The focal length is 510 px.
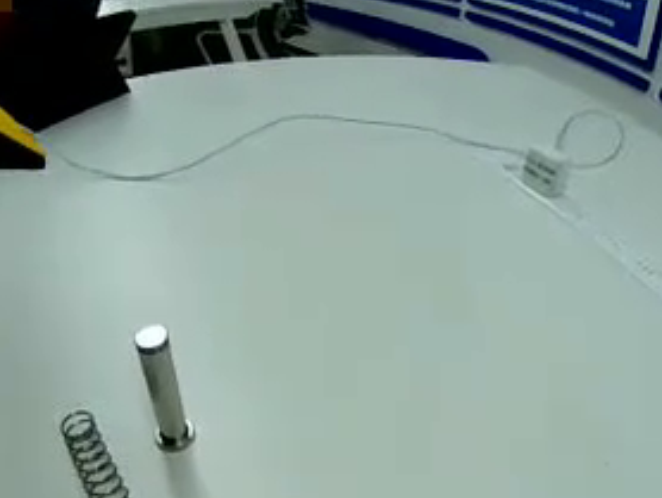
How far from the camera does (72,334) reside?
0.235 metres

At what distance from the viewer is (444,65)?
88.8 cm

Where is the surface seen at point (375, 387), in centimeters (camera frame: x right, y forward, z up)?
(2.1, 22.3, -6.2)

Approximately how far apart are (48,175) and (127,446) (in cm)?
32.0

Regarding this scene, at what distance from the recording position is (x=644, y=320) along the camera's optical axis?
0.294m

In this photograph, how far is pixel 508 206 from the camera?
0.400 m

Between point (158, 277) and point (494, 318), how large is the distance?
0.194 metres

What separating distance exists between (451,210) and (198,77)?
0.470 metres

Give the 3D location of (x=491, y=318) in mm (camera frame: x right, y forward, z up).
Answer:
(91, 274, -36)

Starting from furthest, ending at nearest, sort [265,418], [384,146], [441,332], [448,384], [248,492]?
[384,146] → [441,332] → [448,384] → [265,418] → [248,492]

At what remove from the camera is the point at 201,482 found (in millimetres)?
172

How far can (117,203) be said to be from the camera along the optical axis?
1.164 ft

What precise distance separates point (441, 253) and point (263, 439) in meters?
0.182

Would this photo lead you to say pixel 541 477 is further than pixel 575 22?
No

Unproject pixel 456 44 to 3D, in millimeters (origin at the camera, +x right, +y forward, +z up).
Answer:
(747, 2801, 1266)

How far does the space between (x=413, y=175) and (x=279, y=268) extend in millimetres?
182

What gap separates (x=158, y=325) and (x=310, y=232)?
0.403 ft

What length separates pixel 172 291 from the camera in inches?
10.62

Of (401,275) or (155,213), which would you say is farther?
(155,213)

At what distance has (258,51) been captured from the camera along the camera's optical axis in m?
2.359

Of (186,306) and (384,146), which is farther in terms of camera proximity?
(384,146)

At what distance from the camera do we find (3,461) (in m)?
0.167

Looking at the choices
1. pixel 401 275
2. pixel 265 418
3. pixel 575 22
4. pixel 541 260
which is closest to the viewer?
pixel 265 418
